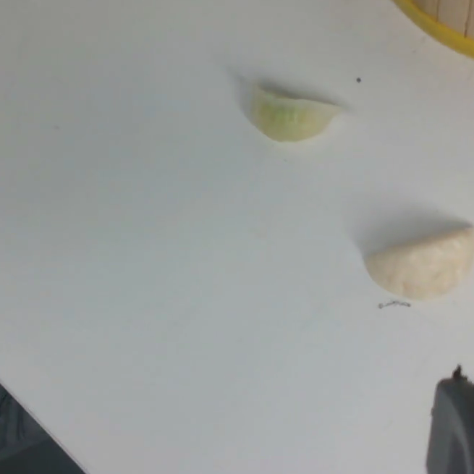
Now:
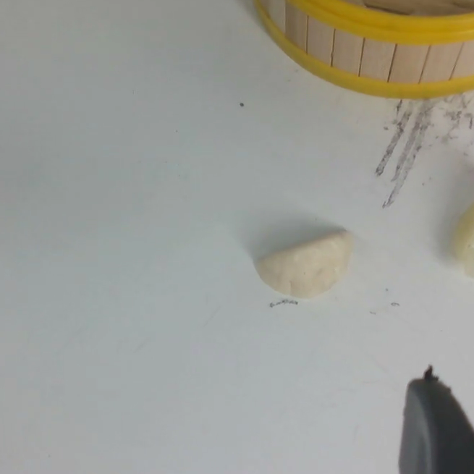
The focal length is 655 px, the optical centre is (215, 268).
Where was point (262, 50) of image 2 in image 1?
[383, 17]
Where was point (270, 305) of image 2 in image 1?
[380, 306]
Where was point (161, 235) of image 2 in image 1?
[264, 224]
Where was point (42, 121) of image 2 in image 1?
[145, 99]
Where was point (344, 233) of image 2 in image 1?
[469, 230]
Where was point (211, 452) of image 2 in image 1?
[310, 460]
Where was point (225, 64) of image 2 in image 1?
[341, 34]
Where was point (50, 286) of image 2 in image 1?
[149, 274]
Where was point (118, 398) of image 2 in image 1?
[215, 395]
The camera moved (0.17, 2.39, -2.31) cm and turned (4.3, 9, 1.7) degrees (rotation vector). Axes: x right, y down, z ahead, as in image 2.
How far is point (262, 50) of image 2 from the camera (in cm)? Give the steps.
Same point in image 1: (383, 17)
Lens distortion: small
Without the rotation = (383, 17) rotated by (-4.3, -9, -1.7) degrees = (268, 75)
Parallax in y = 75 − 50 = 25 px
Pixels from centre = 75 − 268 = -193 px
Depth = (focal length × move down − pixels from centre × move ahead) ÷ parallax = (655 × 2.39 − (-193) × (-2.31)) ÷ 25 = (1565.45 − 445.83) ÷ 25 = 1119.62 ÷ 25 = 44.8 cm
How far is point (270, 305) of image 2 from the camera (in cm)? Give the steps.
Same point in image 1: (380, 306)
Lens distortion: small
Without the rotation = (380, 306) rotated by (-4.3, -9, -1.7) degrees = (276, 351)
Parallax in y = 351 − 305 = 46 px
Pixels from centre = 351 − 268 = 83 px
Depth = (focal length × move down − pixels from centre × move ahead) ÷ parallax = (655 × 2.39 − 83 × (-2.31)) ÷ 46 = (1565.45 − (-191.73)) ÷ 46 = 1757.18 ÷ 46 = 38.2 cm
